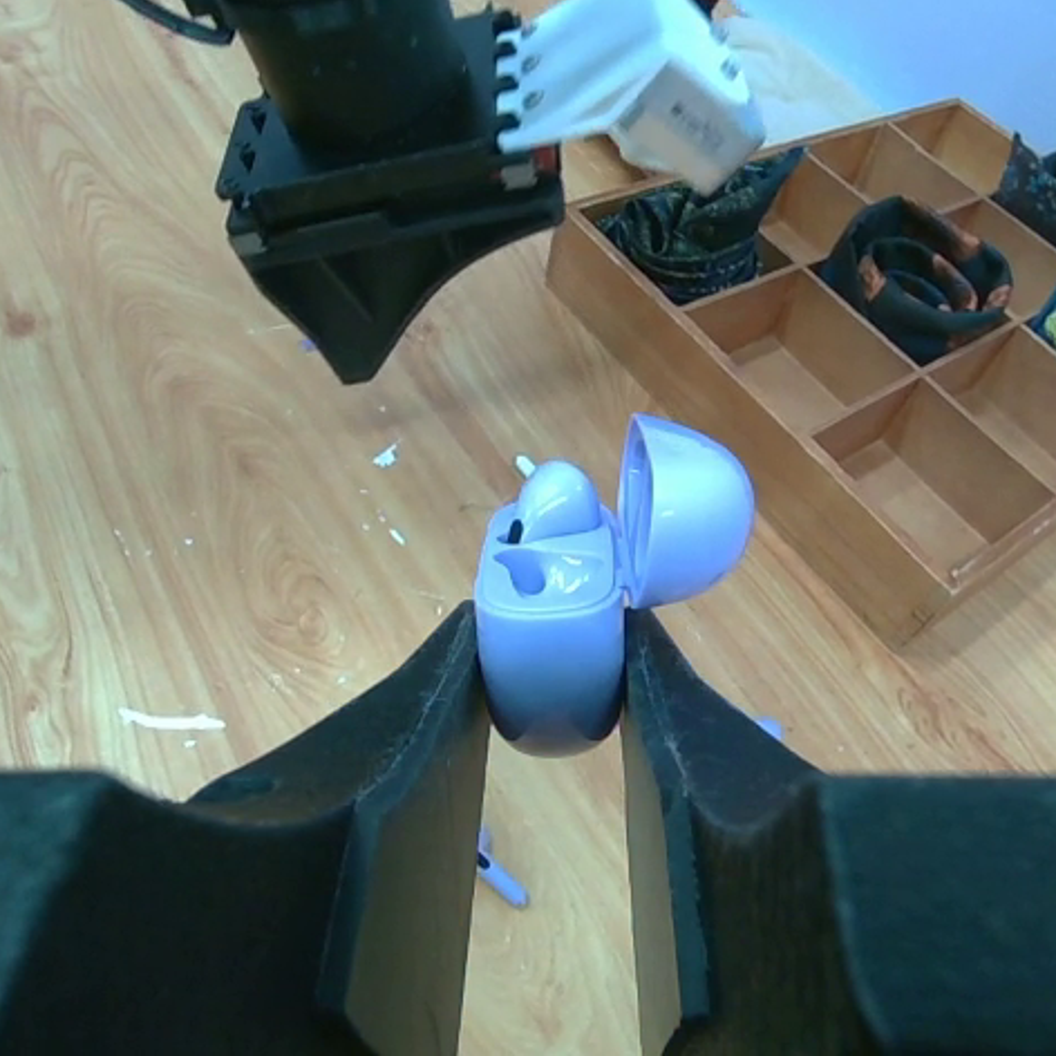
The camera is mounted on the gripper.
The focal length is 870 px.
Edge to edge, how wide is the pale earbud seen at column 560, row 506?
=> 0.5 inches
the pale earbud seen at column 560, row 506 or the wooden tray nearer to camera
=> The pale earbud
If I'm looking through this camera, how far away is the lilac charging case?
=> 4.5 inches
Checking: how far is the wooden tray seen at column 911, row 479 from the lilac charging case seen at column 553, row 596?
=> 13.8 inches
